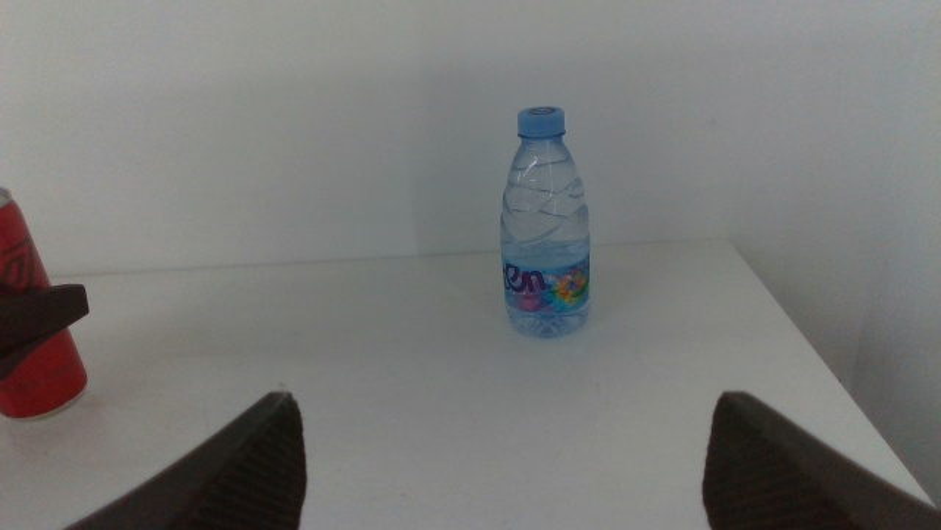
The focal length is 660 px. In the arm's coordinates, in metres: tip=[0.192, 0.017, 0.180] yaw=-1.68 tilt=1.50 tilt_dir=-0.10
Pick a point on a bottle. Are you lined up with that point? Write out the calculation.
Bottle: at (544, 220)
Going straight down, the gripper lands: below the picture
Error right in the picture ≈ 0.038 m
Error up in the picture ≈ 0.339 m
Picture right, in the arm's axes = (cos(yaw), sin(yaw)) = (cos(-1.68), sin(-1.68)) = (-0.109, -0.994)
Picture up, in the arm's axes = (-sin(yaw), cos(yaw)) = (0.994, -0.109)
Move = error right × picture right + error up × picture up = 0.038 × (-0.109, -0.994) + 0.339 × (0.994, -0.109) = (0.333, -0.075) m
Goal = tip + move = (0.192, 0.017) + (0.333, -0.075) = (0.525, -0.058) m
Distance to move = √(0.333² + (-0.075)²) = 0.341 m
Lined up (within 0.02 m)? 0.341 ≥ 0.02, so no
